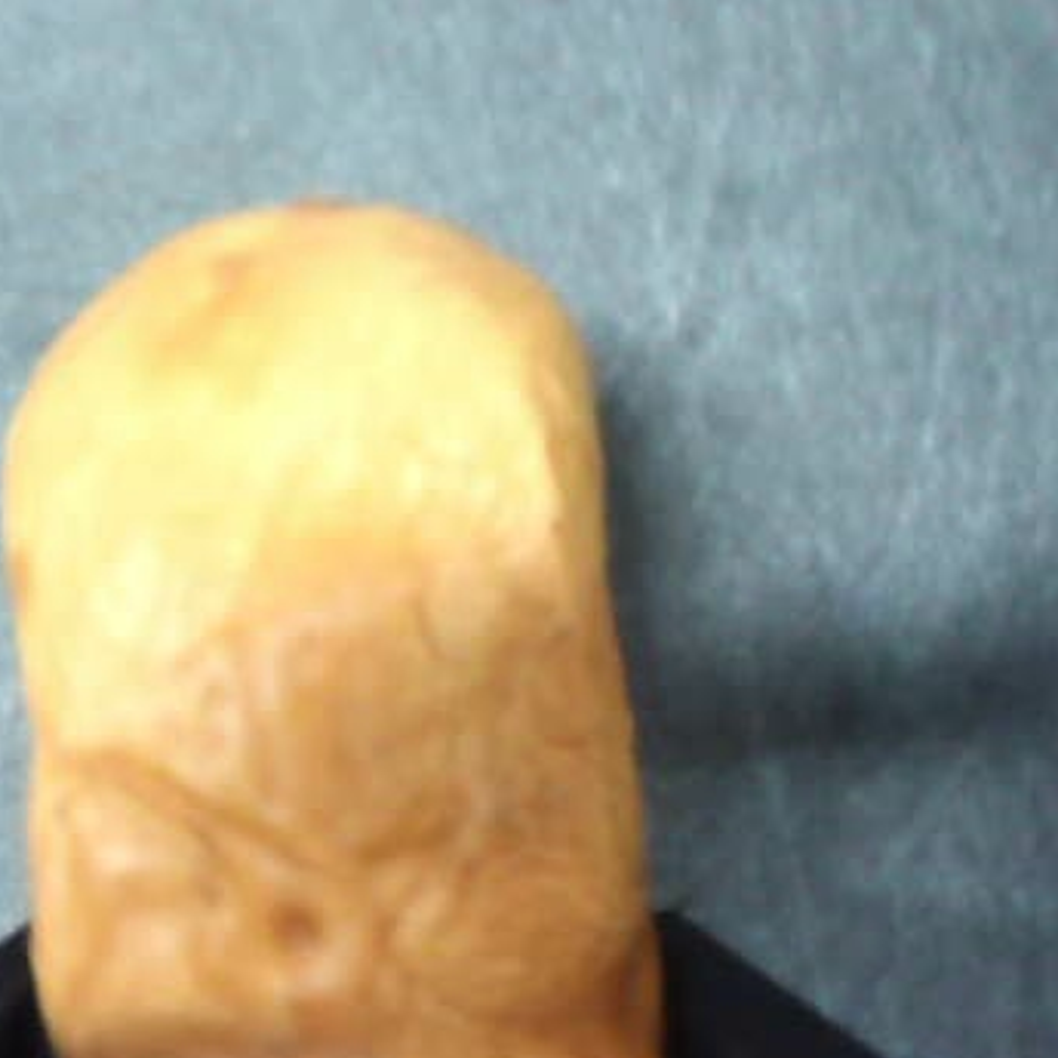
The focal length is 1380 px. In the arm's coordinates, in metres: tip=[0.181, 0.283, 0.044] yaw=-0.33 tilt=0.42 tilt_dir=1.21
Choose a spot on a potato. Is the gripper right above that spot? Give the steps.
Potato: pixel (324, 733)
Spot straight below the gripper: (358, 964)
Offset right in the image ≈ -0.004 m
Offset up in the image ≈ 0.021 m
Image right, in the arm's axes = (cos(yaw), sin(yaw)) = (cos(-0.33), sin(-0.33)) = (0.946, -0.324)
Image up, in the arm's axes = (-sin(yaw), cos(yaw)) = (0.324, 0.946)
Move = offset right × image right + offset up × image up = -0.004 × (0.946, -0.324) + 0.021 × (0.324, 0.946) = (0.003, 0.021) m
New position = tip + move = (0.181, 0.283) + (0.003, 0.021) = (0.184, 0.304) m
Length of the move = √(0.003² + 0.021²) = 0.021 m
Lined up (within 0.02 m)? 0.021 ≥ 0.02, so no
